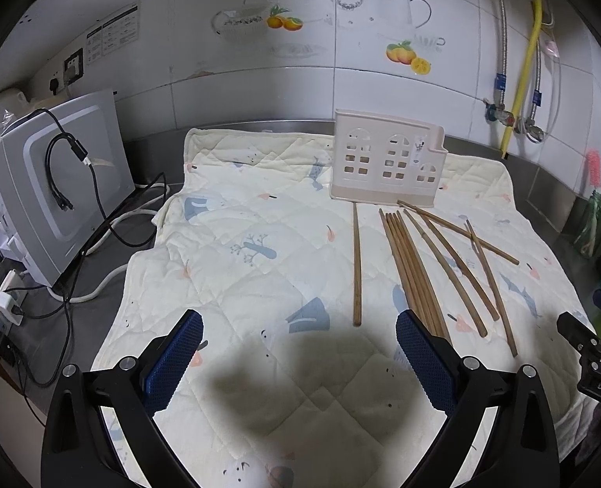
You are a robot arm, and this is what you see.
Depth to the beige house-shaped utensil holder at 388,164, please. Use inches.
13.5 in
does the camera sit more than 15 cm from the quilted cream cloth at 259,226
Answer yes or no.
yes
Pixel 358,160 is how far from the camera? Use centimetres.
34.8 cm
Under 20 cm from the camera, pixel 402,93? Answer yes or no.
no
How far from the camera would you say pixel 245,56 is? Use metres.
0.345 m
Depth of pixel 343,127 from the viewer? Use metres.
0.319 m
